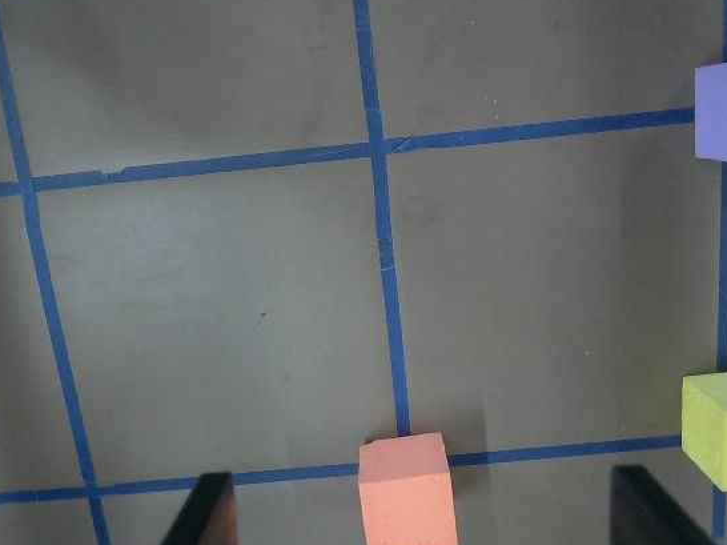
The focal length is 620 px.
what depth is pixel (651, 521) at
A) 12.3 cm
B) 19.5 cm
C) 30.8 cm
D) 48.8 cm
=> A)
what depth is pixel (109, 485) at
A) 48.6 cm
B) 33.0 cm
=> A)
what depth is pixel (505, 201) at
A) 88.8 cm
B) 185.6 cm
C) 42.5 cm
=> C)
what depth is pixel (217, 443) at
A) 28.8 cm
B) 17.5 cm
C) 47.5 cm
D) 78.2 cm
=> C)
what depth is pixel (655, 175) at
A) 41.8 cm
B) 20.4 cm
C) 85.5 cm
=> A)
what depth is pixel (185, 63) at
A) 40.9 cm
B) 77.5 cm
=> A)
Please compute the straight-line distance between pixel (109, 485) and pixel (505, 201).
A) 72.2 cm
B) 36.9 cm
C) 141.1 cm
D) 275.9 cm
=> B)
